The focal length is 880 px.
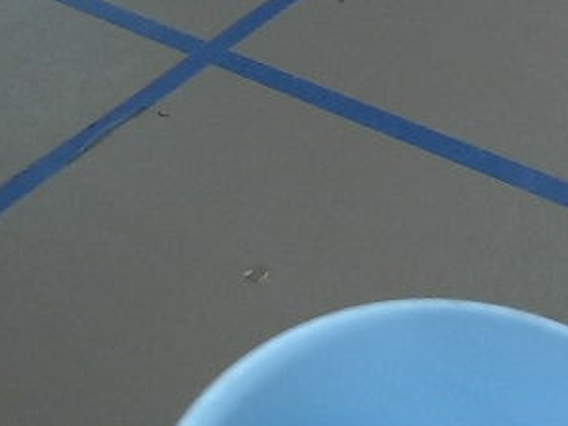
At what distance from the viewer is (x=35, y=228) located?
10.69 inches

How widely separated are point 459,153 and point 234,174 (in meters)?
0.073

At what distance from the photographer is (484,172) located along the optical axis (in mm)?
277

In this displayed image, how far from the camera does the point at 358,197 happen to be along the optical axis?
0.893 ft

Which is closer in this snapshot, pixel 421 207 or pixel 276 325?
pixel 276 325

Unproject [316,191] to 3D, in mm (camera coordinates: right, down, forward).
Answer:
(10, -7, 275)

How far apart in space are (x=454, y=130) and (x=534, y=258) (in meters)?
0.061

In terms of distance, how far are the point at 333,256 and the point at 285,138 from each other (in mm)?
57

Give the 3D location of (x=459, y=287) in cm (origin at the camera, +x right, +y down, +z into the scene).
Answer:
(4.9, 2.1, 24.3)

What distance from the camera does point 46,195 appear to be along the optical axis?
0.282 metres

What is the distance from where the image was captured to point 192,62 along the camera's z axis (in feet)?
1.093

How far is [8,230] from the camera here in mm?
271

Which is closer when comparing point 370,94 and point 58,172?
point 58,172

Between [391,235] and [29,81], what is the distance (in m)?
0.155

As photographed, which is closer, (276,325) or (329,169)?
(276,325)

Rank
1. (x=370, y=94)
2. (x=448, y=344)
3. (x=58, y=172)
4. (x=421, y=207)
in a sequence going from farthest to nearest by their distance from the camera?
1. (x=370, y=94)
2. (x=58, y=172)
3. (x=421, y=207)
4. (x=448, y=344)

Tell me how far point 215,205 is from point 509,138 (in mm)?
99

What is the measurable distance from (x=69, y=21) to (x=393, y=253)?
0.595 feet

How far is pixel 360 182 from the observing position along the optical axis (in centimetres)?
27.7

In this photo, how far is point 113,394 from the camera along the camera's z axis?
224 mm

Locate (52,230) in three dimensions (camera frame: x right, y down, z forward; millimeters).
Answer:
(-71, 5, 270)

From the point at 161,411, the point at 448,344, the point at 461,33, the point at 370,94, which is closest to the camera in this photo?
the point at 448,344

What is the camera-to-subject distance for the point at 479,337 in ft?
0.415
